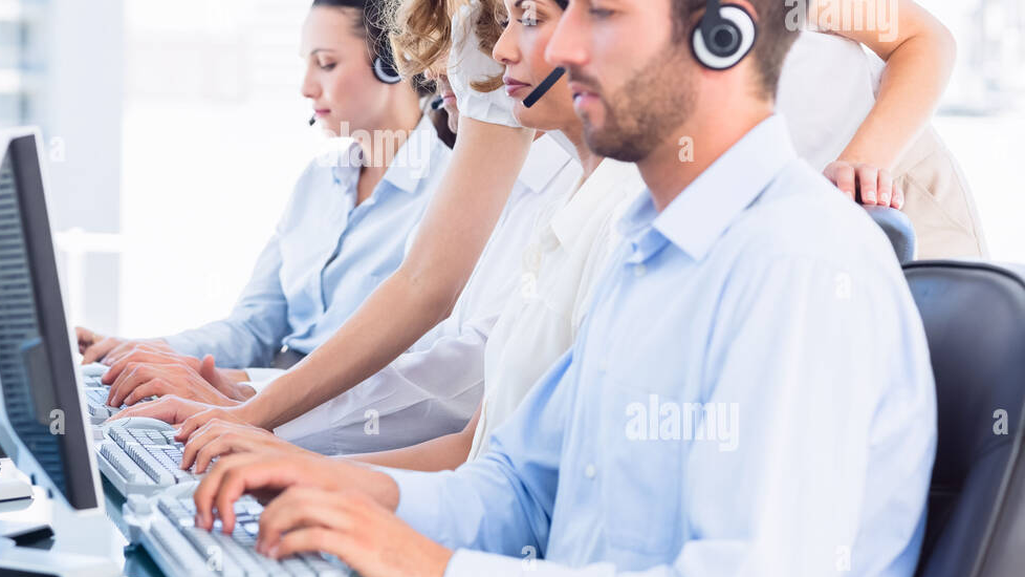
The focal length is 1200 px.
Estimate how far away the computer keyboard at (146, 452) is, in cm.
139.5
